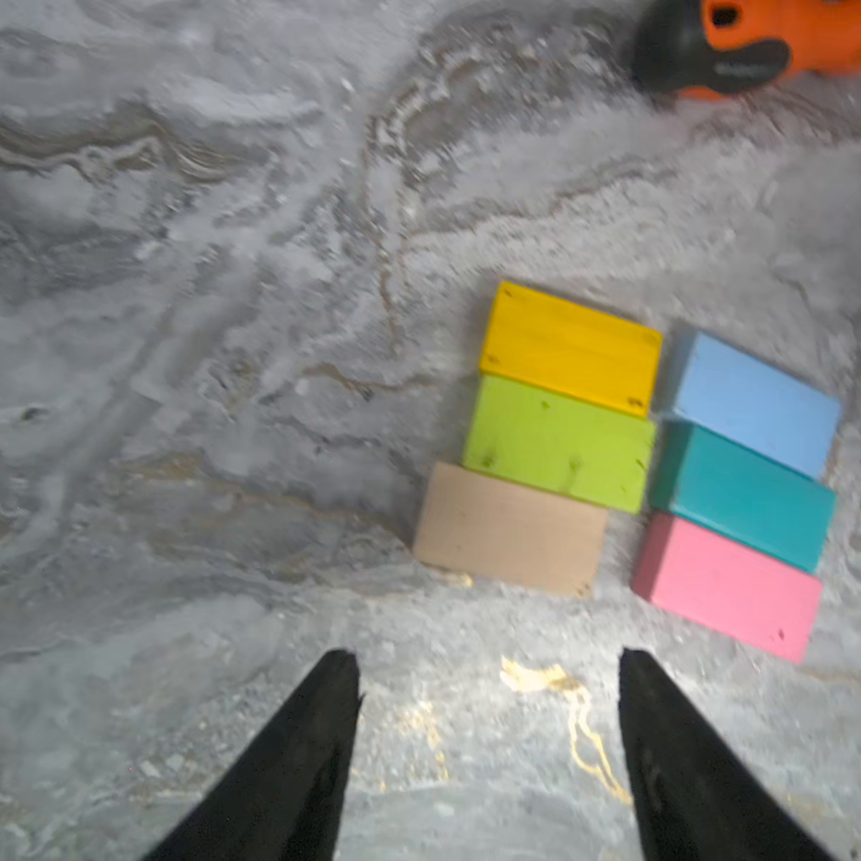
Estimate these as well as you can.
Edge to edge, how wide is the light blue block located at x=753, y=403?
2.9 cm
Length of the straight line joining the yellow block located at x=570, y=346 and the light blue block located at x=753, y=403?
6.9 cm
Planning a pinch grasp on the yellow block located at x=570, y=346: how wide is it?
2.8 cm
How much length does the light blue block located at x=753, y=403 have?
6.5 cm
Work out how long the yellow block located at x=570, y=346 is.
6.0 cm
